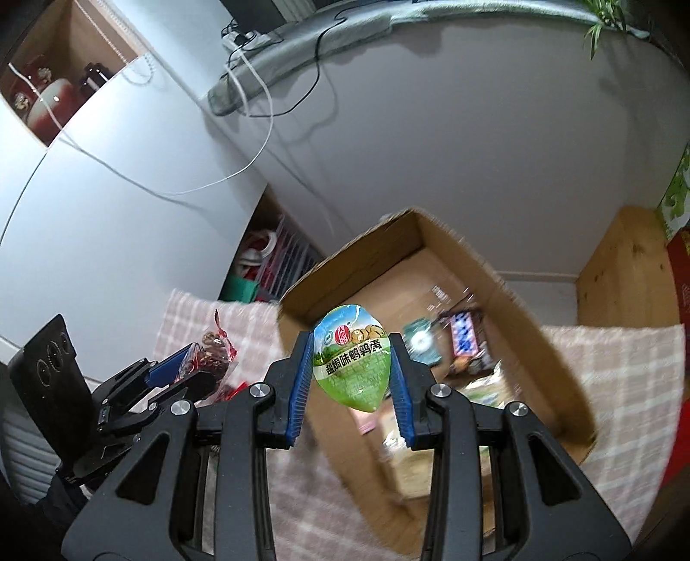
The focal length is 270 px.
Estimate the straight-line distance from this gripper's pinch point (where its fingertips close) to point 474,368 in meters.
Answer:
0.103

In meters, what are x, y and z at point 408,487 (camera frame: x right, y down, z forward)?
(0.046, 0.161, 0.147)

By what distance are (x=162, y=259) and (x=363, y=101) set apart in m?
0.494

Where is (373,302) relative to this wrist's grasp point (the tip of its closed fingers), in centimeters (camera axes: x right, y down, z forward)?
(2.6, -0.6, 14.0)

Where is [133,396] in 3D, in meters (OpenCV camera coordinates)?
(-0.183, 0.107, 0.154)

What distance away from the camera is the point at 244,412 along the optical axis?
0.064m

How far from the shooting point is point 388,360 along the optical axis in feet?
0.362

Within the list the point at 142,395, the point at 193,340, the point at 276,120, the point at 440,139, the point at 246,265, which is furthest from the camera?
the point at 246,265

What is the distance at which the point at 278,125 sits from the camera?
511 millimetres

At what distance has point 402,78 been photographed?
0.352 meters

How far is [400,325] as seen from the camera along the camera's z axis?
0.803ft

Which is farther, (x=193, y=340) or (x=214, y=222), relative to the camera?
(x=214, y=222)

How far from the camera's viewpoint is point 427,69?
12.65 inches

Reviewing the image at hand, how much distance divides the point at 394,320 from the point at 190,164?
1.752 ft

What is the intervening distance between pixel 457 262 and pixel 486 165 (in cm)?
37.5

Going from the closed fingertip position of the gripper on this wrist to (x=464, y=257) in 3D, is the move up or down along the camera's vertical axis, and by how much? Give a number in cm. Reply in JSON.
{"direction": "up", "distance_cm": 4.8}

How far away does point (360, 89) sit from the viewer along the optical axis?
392mm

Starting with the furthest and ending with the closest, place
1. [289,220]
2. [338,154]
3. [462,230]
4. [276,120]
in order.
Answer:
[289,220]
[462,230]
[338,154]
[276,120]

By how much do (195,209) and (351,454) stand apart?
1.806 ft

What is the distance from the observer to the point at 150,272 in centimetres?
41.8

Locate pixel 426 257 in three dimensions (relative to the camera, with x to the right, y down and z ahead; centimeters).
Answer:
(8.3, -1.6, 26.7)

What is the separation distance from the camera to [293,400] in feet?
0.250

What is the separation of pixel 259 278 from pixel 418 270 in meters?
0.572

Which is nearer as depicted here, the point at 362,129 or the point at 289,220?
the point at 362,129

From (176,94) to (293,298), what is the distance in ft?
1.809

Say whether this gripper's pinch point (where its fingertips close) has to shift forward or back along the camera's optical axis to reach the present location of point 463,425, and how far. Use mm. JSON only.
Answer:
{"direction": "back", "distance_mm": 72}
